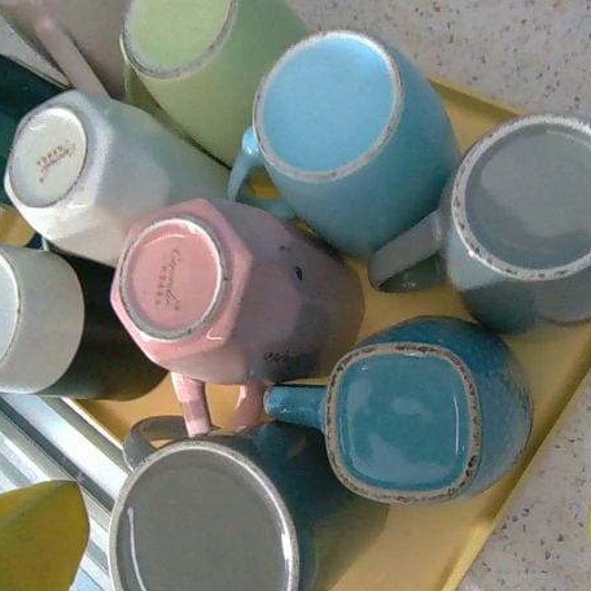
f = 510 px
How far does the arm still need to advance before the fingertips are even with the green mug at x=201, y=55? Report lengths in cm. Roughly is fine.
approximately 16 centimeters
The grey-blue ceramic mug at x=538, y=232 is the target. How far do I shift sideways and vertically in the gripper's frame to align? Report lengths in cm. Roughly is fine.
right by 6 centimeters, then up by 3 centimeters
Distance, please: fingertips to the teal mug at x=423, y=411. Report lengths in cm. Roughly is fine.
approximately 7 centimeters
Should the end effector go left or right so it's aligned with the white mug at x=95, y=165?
left
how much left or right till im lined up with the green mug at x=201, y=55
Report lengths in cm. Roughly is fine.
left by 5 centimeters
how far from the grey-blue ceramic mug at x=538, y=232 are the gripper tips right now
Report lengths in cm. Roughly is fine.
approximately 11 centimeters
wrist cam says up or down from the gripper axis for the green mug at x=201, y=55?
up
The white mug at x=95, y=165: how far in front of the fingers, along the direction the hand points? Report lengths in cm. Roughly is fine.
approximately 14 centimeters
